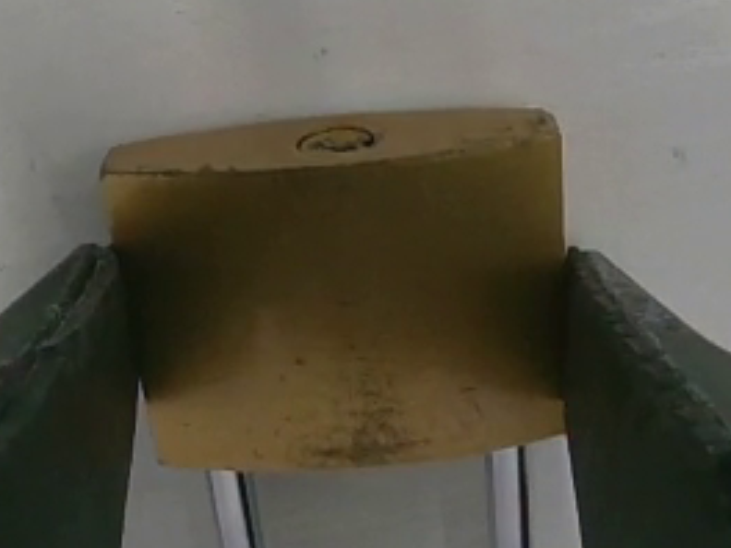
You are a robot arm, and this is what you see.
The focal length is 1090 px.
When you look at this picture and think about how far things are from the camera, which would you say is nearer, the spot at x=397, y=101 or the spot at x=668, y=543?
The spot at x=668, y=543

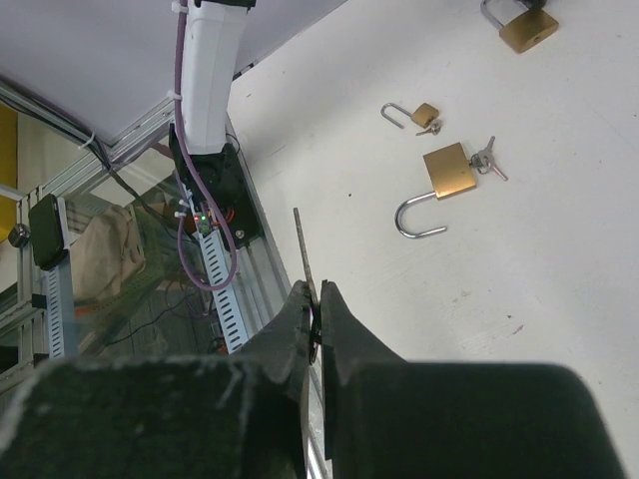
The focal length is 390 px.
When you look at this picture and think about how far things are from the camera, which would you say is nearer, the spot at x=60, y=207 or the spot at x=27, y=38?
The spot at x=27, y=38

